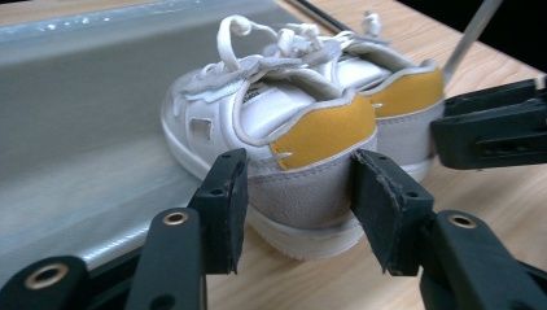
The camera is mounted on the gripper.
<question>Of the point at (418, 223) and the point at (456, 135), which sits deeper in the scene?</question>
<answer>The point at (456, 135) is deeper.</answer>
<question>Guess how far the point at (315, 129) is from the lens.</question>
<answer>It's 111 mm away.</answer>
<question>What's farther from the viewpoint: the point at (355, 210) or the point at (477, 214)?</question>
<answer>My answer is the point at (477, 214).</answer>
